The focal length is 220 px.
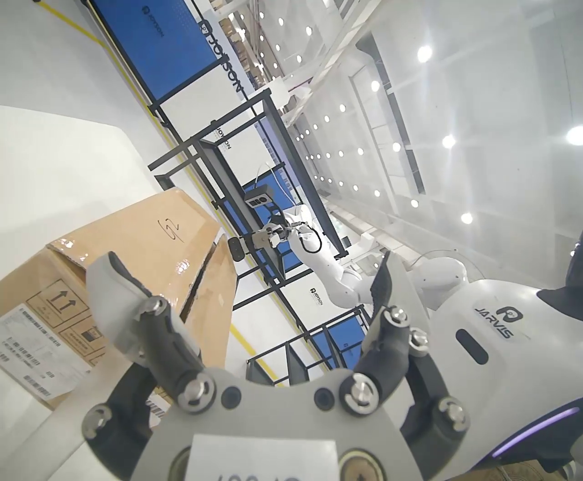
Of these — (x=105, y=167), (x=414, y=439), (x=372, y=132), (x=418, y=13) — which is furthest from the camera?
(x=372, y=132)

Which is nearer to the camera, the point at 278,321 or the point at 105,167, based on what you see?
the point at 105,167

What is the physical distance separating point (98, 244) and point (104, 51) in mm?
3337

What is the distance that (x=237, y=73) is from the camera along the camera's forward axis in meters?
2.669

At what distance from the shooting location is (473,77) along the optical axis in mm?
3148

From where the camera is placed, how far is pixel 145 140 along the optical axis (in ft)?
7.086

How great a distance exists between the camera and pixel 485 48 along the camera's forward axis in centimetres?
280.1

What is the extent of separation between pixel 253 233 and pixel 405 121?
17.645 ft

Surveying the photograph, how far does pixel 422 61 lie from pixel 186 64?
12.924 feet

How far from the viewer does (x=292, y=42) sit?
471.0 centimetres

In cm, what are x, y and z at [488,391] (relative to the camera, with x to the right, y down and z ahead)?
(31.4, 21.9, 29.6)

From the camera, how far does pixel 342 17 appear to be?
144.28 inches

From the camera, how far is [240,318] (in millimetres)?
2282

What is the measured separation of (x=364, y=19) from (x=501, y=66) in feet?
7.596

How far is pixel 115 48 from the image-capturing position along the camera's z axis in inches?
92.67

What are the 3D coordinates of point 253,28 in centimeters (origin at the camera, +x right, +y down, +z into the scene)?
(-54.8, -482.2, 458.4)

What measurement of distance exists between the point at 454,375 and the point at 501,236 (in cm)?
556.8

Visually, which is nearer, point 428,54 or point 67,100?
point 67,100

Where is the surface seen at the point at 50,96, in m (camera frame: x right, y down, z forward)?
(-1.432, -0.930, 1.214)

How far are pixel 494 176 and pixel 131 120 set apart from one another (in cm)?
557.9

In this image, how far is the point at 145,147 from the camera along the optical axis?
2.098 metres

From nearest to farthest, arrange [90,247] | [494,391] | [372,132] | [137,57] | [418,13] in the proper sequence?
[90,247] → [494,391] → [137,57] → [418,13] → [372,132]

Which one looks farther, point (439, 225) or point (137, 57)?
point (439, 225)
